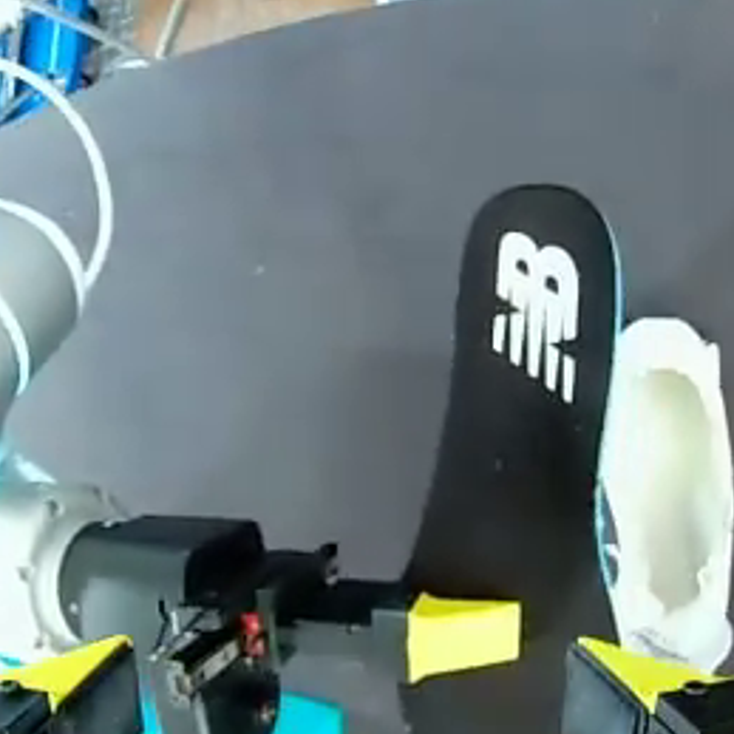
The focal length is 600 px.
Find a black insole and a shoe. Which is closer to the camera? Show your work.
Black insole: pixel (508, 514), depth ≈ 18.7 cm
Shoe: pixel (664, 463), depth ≈ 32.6 cm
Depths: 18.7 < 32.6
Closer: black insole
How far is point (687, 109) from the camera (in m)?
0.355
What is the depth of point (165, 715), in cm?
20.2
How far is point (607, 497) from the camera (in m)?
0.325
